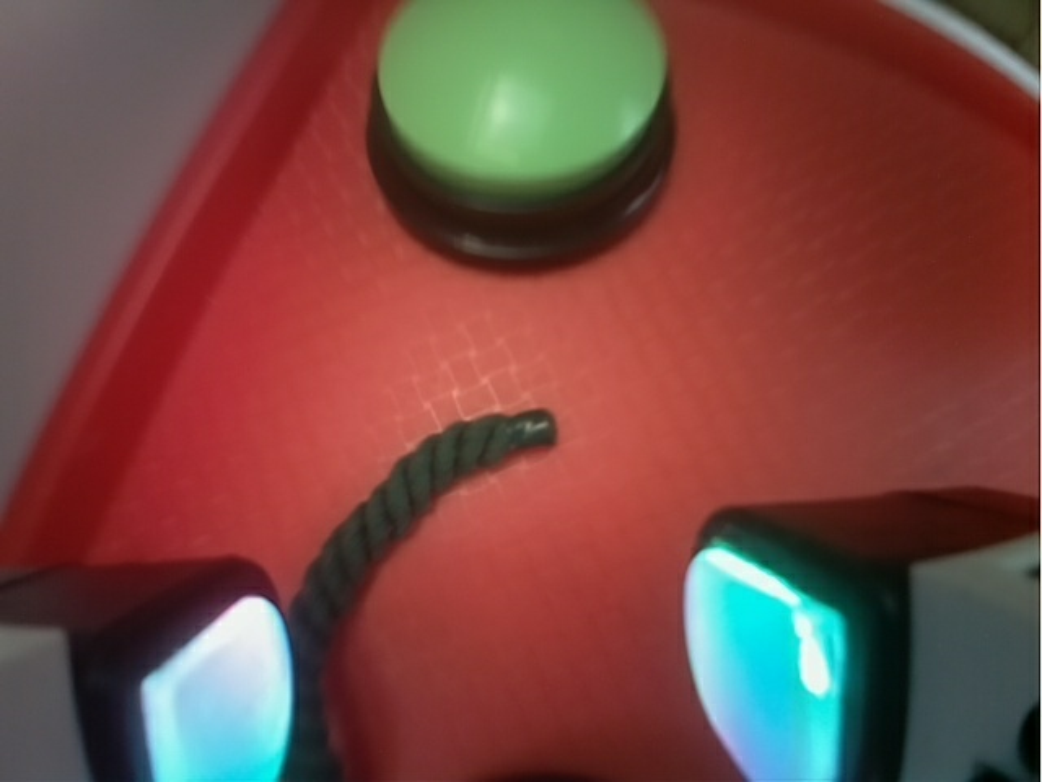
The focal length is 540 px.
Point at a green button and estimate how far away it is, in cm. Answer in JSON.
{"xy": [515, 98], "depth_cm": 12.5}
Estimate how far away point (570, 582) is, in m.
0.136
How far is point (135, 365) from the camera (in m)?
0.141
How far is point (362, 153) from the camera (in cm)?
16.2
